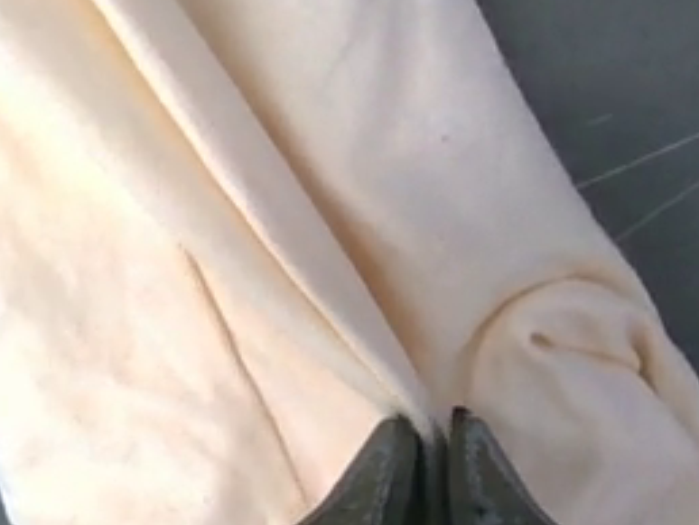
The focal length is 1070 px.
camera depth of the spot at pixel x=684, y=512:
15.1 centimeters
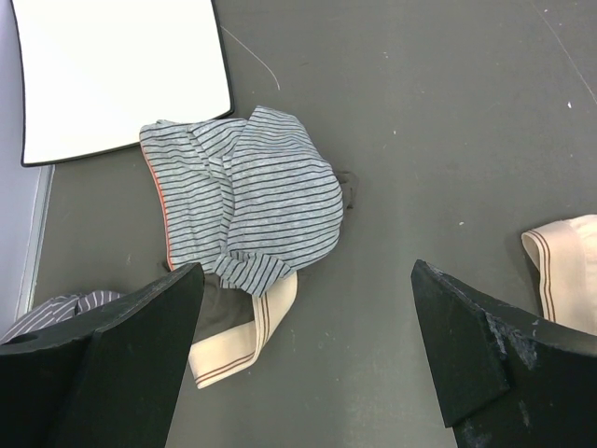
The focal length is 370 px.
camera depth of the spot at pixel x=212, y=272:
31.7 centimeters
